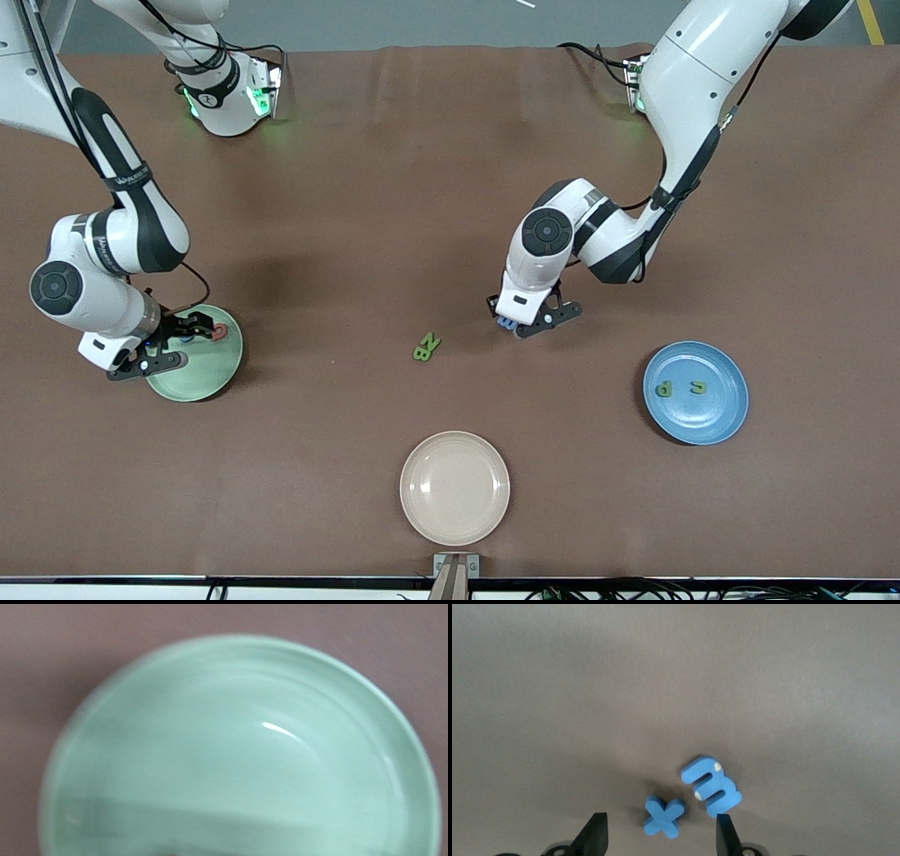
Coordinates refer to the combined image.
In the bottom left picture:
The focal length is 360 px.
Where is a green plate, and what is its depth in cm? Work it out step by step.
Pixel: (238, 716)
Edge pixels: (39, 805), (438, 805)
Span in the image = 438 - 39 = 399 px
Actual span ≈ 21.4 cm
Depth = focal length * actual span / span in the image = 360 * 21.4 / 399 = 19.3 cm
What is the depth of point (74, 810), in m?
0.187
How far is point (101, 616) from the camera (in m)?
0.185
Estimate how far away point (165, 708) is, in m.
0.186
